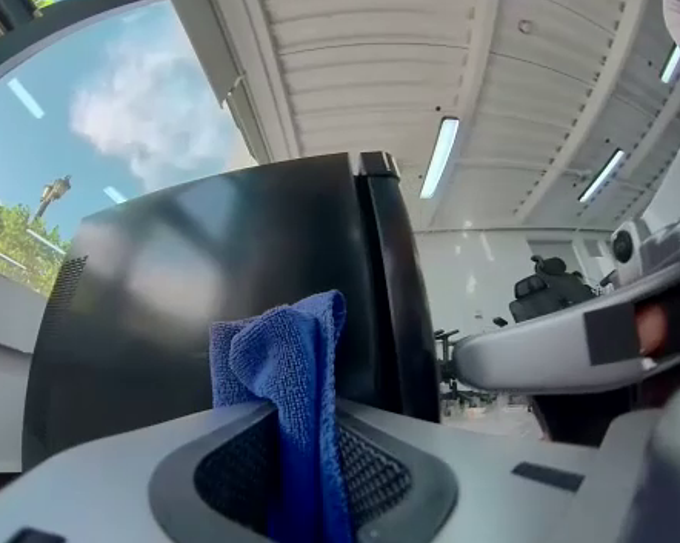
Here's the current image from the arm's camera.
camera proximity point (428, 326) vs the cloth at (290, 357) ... cloth at (290, 357)
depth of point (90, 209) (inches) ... 20
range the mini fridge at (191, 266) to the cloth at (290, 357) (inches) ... 4
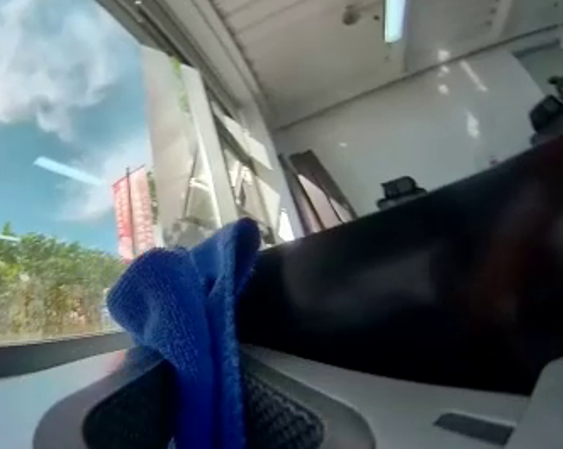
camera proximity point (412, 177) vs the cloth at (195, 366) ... cloth at (195, 366)
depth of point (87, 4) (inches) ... 27
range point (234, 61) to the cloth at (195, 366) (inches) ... 113
